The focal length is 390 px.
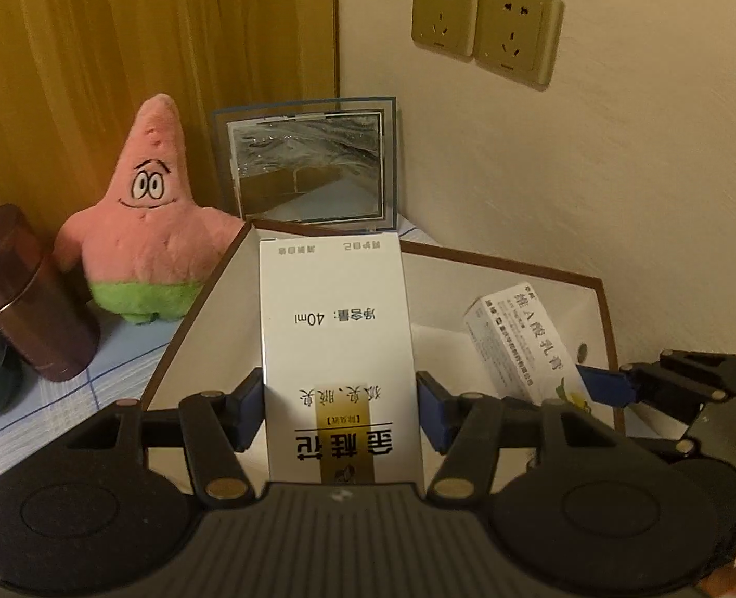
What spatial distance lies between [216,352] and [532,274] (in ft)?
0.955

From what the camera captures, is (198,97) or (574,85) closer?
(574,85)

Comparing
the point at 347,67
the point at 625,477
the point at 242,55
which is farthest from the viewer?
the point at 347,67

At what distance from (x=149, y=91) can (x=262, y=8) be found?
0.165 metres

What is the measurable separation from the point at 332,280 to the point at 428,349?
0.899 ft

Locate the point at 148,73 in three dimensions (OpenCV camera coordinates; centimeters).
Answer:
(-23.3, -24.3, 31.6)

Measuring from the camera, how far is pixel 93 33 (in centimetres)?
24.3

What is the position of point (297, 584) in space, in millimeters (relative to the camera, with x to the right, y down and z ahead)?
(-9, 38, 41)

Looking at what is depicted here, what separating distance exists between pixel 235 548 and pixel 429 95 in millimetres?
446

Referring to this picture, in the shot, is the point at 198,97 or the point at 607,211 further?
the point at 198,97

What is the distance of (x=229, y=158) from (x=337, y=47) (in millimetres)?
221

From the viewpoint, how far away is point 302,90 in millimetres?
465

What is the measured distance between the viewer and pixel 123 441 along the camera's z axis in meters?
0.068

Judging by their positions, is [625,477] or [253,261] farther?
[253,261]

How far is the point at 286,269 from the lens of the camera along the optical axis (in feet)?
0.474

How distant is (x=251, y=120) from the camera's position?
402mm

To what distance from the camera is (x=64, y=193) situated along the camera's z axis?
0.325 meters

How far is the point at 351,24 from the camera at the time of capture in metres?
0.413

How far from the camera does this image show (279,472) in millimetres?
127

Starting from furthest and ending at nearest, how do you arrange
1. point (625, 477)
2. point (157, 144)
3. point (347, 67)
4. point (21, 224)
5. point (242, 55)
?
point (347, 67), point (242, 55), point (157, 144), point (21, 224), point (625, 477)

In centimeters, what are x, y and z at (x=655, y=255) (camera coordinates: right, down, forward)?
(25.5, -3.5, 27.2)

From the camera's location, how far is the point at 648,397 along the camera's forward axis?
15.2 cm

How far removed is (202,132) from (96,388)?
0.328 metres
